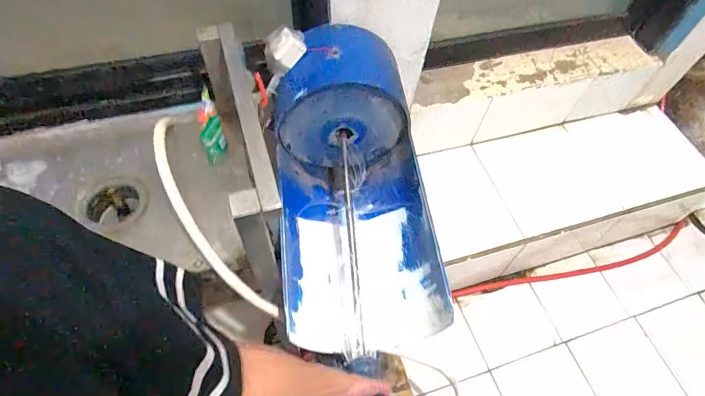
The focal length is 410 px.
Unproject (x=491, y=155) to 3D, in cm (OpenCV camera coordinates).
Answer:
(52.2, -16.0, 155.9)

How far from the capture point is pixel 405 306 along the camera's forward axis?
84.7 centimetres

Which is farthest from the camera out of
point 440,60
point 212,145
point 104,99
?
point 440,60

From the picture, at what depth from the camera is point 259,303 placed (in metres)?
0.77

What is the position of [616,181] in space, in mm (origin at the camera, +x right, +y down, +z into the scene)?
(1089, -69, 1713)

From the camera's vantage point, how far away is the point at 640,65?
145.9cm

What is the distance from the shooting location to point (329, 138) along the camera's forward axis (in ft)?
3.08

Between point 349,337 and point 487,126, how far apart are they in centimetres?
97.5

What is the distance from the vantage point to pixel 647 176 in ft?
5.49

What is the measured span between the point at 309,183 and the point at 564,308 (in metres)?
1.12

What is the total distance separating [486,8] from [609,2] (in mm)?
408

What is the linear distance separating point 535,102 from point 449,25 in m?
0.40

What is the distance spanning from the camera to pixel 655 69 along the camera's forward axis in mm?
1487

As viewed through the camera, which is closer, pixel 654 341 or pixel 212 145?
pixel 212 145

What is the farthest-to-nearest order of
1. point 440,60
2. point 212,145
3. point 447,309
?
point 440,60 > point 212,145 > point 447,309

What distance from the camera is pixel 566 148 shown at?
168.3 cm

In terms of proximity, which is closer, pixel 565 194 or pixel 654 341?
pixel 654 341

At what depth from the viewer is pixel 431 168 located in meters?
1.52

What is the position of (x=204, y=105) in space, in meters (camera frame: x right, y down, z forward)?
(-0.289, -0.182, 0.811)

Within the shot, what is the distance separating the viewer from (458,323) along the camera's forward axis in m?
1.44

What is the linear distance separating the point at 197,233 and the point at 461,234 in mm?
1106

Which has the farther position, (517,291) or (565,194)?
(565,194)

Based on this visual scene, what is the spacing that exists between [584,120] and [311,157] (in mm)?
1263
